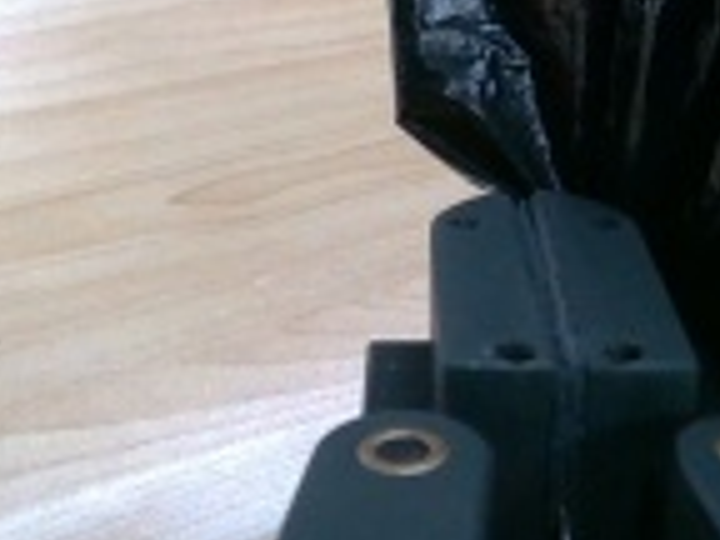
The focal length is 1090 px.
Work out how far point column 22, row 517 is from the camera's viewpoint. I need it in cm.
Roughly 26.5 cm.
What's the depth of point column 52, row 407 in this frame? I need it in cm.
Roughly 28.5 cm.
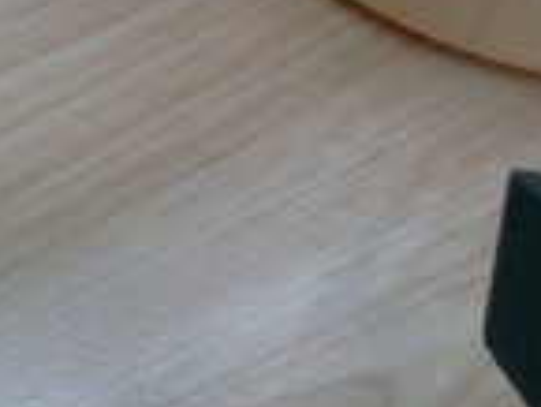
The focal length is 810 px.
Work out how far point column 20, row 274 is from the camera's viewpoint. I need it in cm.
Roughly 14.5 cm.
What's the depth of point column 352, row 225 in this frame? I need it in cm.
Roughly 16.1 cm.
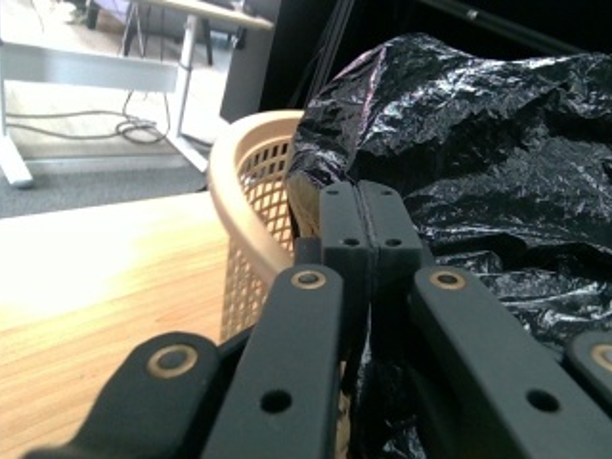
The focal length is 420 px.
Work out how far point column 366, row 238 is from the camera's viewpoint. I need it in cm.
Roughly 8.9 cm.
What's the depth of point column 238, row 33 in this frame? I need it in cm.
Roughly 208.6 cm.
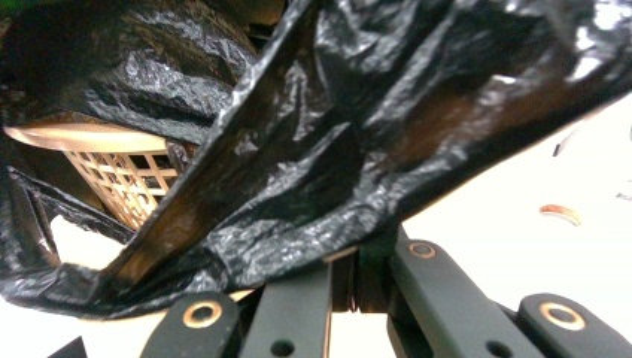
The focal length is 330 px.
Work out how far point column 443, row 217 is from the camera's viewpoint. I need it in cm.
Roughly 43.7 cm.
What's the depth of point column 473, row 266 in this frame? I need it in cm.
Roughly 36.7 cm.
